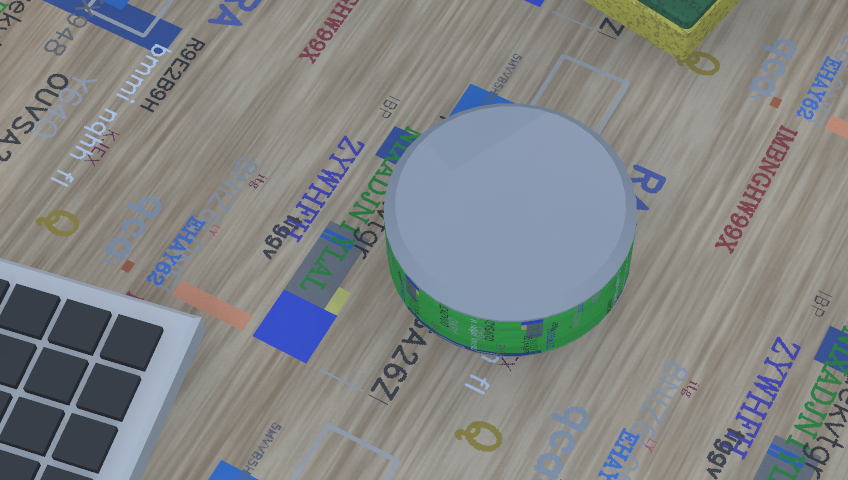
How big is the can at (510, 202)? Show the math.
Real size ~ 8.8 cm
Opposite edges: (510, 103), (510, 356)
Size in pixels = 356 - 103 = 253 px
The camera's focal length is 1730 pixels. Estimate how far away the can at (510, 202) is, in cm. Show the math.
Distance from the camera = focal length * real size / size in pixels = 1730 * 8.8 / 253 = 60.2 cm
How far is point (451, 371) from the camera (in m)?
0.586
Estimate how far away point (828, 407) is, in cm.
57.5
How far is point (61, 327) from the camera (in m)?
0.579
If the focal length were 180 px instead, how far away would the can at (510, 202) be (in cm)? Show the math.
Distance from the camera = focal length * real size / size in pixels = 180 * 8.8 / 253 = 6.3 cm
